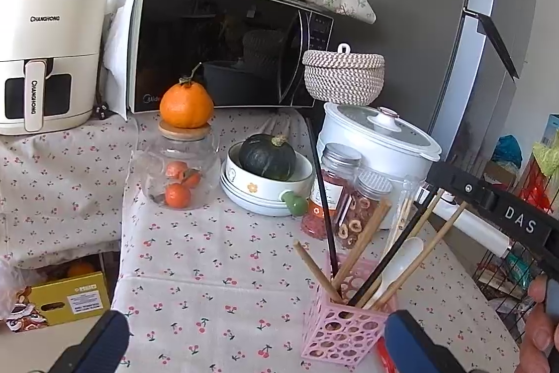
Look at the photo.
Operator: Thinking about the pink perforated utensil holder located at (339, 332), would the green squash located at (264, 155) need to go farther away from the camera or closer to the camera to end up in the same spot?
Robot: closer
Operator: To land on the green squash located at (264, 155), should the pink perforated utensil holder located at (339, 332) move up or down on screen?
Robot: up
Operator: Can you confirm whether the green squash located at (264, 155) is narrower than 7 centimetres? Reply YES or NO.
Robot: NO.
